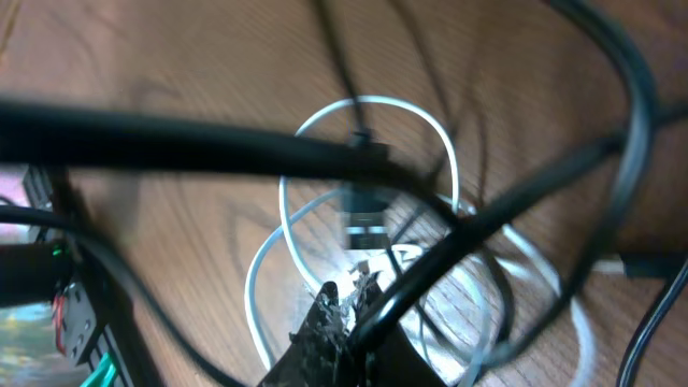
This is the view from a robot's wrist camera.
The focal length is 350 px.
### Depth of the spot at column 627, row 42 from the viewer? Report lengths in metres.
approx. 0.145 m

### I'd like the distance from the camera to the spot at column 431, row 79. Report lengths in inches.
approx. 7.5 in

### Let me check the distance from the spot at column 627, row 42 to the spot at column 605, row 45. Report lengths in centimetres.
approx. 0.7 cm

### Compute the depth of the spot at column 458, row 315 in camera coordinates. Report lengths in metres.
approx. 0.171 m

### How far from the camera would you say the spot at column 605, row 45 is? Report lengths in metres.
approx. 0.148 m

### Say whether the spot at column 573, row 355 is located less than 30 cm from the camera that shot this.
yes

